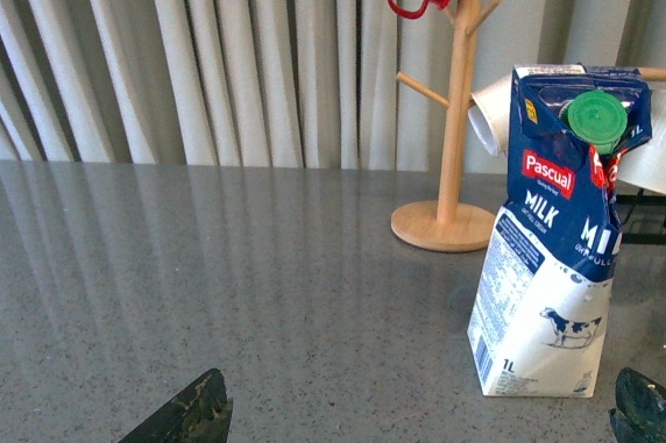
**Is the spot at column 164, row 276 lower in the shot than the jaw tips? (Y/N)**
N.

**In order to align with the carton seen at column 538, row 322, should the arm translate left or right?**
Right.

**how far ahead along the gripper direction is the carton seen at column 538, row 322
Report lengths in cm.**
13.8 centimetres.

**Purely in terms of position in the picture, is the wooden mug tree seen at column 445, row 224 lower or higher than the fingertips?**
Higher.

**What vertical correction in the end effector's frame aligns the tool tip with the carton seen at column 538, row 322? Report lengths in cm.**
Down 8.4 centimetres.

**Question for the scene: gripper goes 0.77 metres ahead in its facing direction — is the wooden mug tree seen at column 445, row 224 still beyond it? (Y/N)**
N.

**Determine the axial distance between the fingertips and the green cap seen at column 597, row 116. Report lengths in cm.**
16.2 centimetres.

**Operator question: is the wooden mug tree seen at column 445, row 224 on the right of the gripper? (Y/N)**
Y.

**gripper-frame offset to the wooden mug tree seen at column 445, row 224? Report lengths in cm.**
Right 7.5 centimetres, down 14.1 centimetres and forward 40.7 centimetres.

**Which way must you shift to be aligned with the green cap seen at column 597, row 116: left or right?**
Right.

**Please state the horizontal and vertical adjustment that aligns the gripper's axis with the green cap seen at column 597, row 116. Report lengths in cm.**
Right 10.4 centimetres and up 2.4 centimetres.

